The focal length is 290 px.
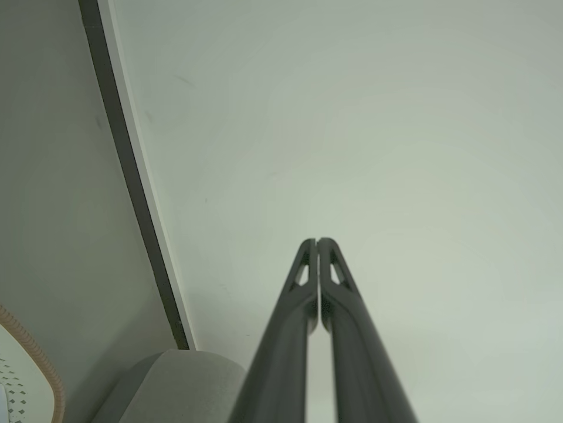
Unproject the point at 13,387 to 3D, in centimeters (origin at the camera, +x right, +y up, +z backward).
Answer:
(-36.7, -24.0, -39.0)

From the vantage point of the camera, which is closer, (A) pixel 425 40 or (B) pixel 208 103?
(A) pixel 425 40

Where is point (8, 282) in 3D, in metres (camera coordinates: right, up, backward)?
(-0.440, -0.114, -0.477)

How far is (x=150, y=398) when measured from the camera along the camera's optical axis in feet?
2.009

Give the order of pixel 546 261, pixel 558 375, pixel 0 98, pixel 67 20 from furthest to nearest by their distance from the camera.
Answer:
pixel 558 375, pixel 546 261, pixel 67 20, pixel 0 98

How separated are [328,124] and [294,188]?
167mm

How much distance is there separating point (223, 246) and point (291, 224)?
0.203m

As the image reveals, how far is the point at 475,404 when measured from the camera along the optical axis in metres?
0.942

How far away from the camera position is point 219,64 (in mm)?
609

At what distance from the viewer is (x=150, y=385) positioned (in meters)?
0.643

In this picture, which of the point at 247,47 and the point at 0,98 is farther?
the point at 247,47

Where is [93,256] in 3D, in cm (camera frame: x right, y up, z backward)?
(-41.0, -9.9, -65.3)

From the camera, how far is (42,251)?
0.538m

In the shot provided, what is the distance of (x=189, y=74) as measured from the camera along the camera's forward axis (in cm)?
62.6

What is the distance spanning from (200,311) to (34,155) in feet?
1.939

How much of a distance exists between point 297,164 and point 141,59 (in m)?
0.392

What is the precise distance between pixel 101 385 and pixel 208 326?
328mm

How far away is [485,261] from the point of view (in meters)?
0.700

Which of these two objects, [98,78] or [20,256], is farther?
[98,78]

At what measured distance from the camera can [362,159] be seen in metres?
0.647

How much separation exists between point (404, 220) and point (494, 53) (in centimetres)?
39.3

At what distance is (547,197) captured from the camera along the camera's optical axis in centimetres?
60.5

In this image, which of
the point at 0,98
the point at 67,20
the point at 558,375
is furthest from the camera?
the point at 558,375
